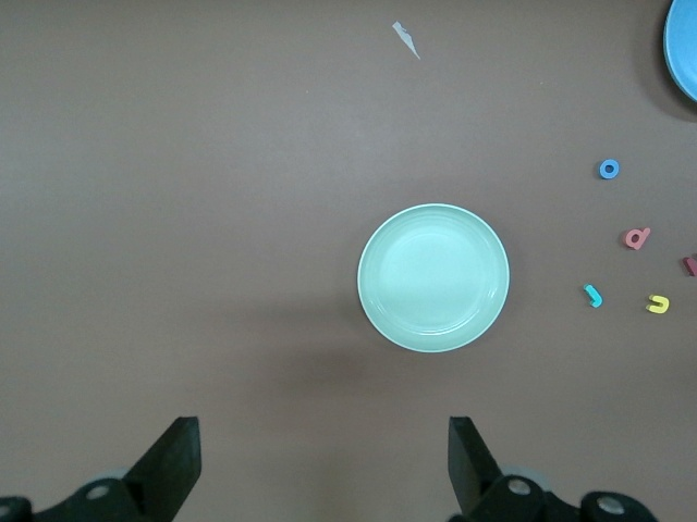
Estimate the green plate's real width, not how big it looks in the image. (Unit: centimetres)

19.7 cm

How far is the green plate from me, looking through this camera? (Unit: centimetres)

56.8 cm

